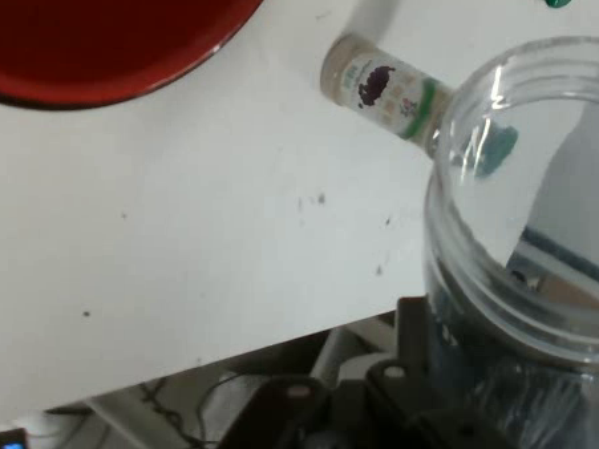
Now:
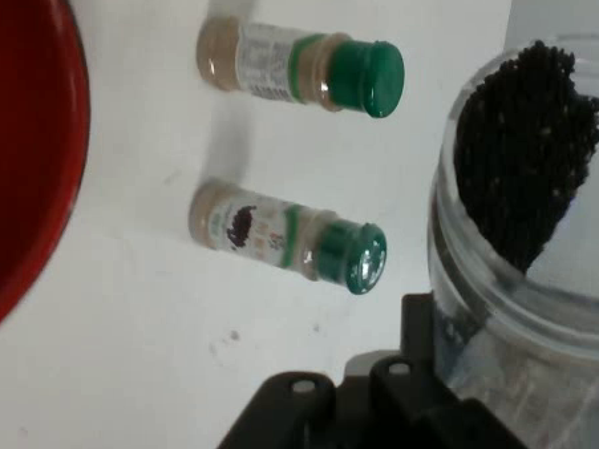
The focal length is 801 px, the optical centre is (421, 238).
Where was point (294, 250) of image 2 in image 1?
[424, 121]
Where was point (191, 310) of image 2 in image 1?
[297, 158]
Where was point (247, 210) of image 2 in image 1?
[385, 70]
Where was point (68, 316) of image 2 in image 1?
[197, 120]
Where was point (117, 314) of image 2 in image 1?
[237, 135]
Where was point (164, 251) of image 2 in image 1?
[293, 89]
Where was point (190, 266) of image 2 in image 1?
[309, 113]
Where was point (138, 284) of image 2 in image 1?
[263, 113]
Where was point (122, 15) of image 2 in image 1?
out of view
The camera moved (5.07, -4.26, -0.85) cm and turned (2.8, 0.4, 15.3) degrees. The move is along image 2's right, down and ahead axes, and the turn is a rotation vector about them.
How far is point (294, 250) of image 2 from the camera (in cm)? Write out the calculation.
Same point in image 1: (424, 121)
Lens distortion: small
Corrected for the turn = (424, 121) rotated by (-2.8, -0.4, -15.3) degrees = (393, 164)
Parallax in x = 393 - 294 = 99 px
Pixels from centre = 393 - 421 = -28 px
Depth = (focal length * move right - pixels from centre * move ahead) / parallax = (801 * 5.07 - (-28) * (-0.85)) / 99 = (4061.07 - 23.8) / 99 = 4037.27 / 99 = 40.8 cm
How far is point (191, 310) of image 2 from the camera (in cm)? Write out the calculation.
Same point in image 1: (297, 158)
Lens distortion: small
Corrected for the turn = (297, 158) rotated by (-2.8, -0.4, -15.3) degrees = (280, 233)
Parallax in x = 280 - 191 = 89 px
Pixels from centre = 280 - 421 = -141 px
Depth = (focal length * move right - pixels from centre * move ahead) / parallax = (801 * 5.07 - (-141) * (-0.85)) / 89 = (4061.07 - 119.85) / 89 = 3941.22 / 89 = 44.3 cm
